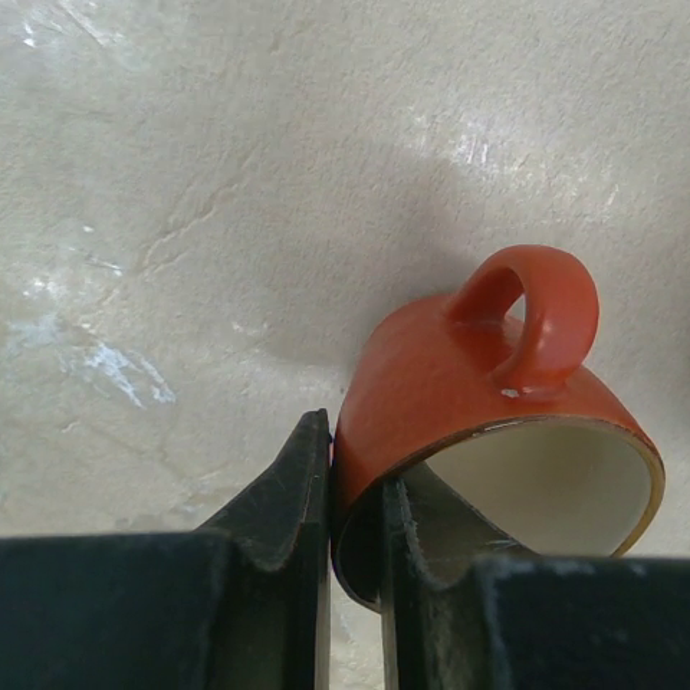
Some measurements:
Q1. In this wrist-cam shot, is the mug at 475,401 on the left or the right side of the fingers?
A1. right

